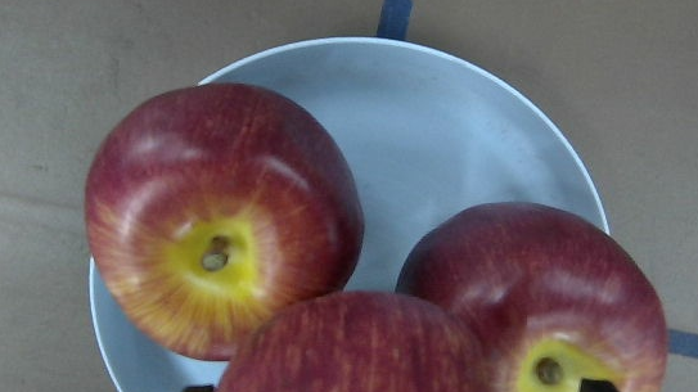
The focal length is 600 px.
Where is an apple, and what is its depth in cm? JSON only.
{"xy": [225, 219], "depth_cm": 14.9}
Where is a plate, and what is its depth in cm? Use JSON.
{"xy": [437, 136], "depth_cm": 20.8}
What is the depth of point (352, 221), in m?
0.16
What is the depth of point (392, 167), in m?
0.21
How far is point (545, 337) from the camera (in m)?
0.15
